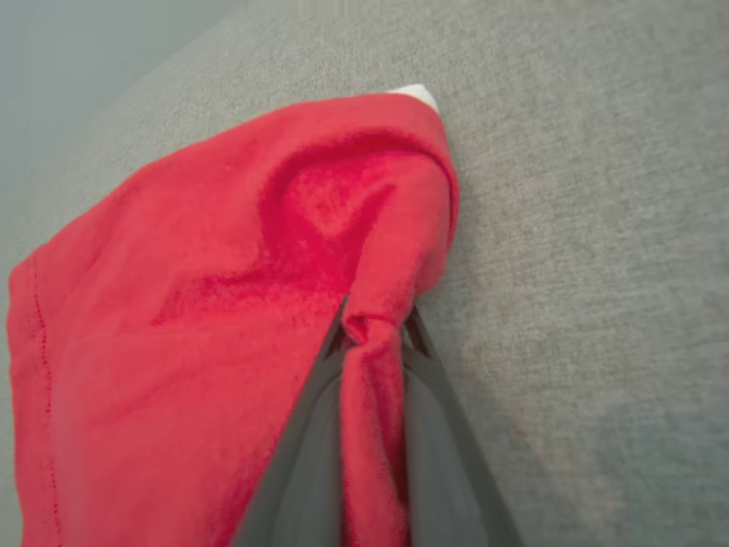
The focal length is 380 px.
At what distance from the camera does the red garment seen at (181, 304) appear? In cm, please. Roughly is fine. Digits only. 14
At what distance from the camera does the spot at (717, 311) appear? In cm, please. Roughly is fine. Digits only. 8
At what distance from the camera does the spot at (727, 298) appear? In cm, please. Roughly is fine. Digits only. 8
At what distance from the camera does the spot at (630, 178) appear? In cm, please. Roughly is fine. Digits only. 10
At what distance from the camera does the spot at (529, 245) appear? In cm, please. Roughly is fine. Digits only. 10
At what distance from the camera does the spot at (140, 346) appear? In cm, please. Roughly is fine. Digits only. 14
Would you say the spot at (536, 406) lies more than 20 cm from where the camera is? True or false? False
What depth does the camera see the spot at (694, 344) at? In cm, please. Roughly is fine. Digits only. 8
